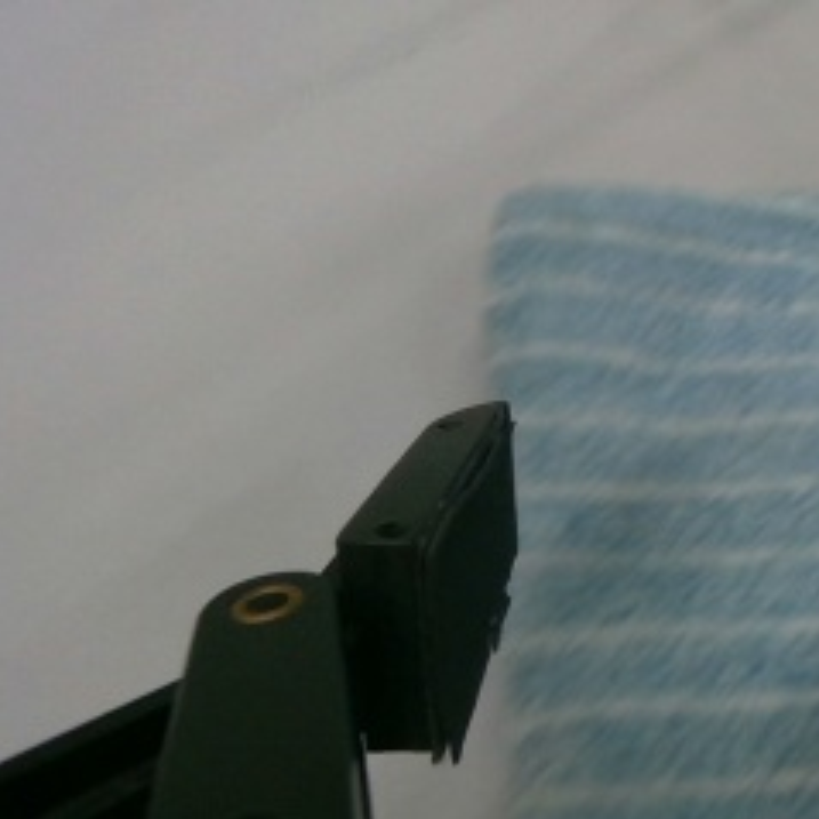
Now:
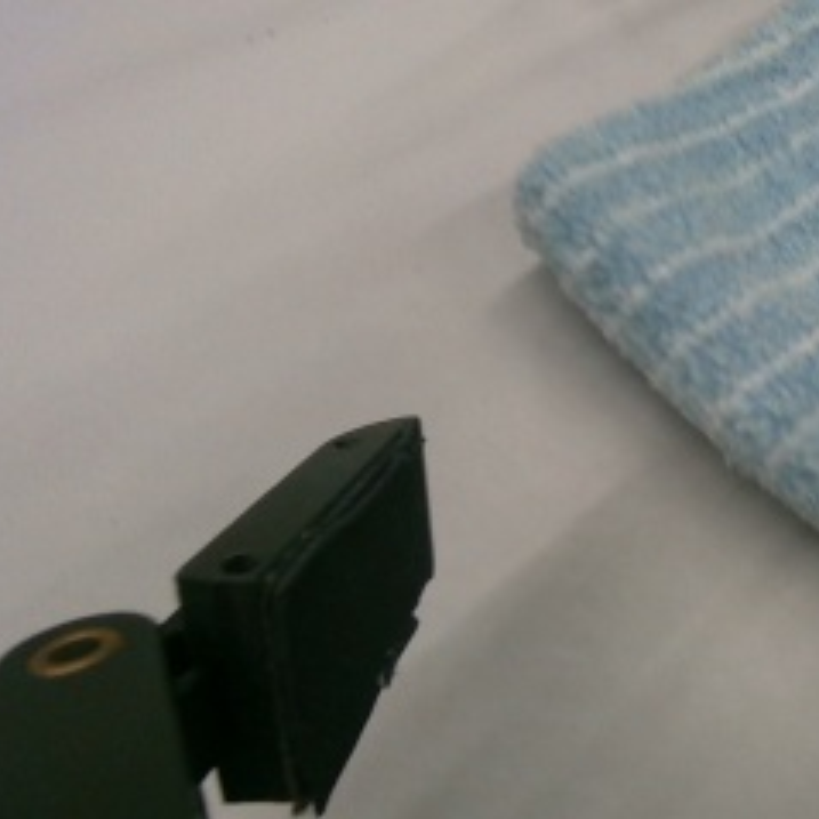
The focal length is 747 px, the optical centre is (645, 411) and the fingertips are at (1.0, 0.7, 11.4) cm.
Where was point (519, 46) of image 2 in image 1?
[610, 76]
